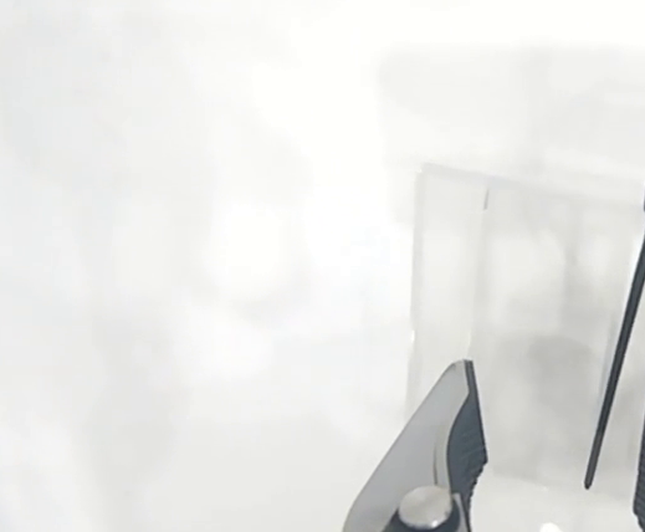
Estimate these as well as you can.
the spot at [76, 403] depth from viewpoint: 21.3cm
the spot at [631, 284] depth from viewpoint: 12.4cm
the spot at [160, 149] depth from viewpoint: 17.7cm
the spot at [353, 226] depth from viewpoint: 15.7cm
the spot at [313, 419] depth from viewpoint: 17.6cm
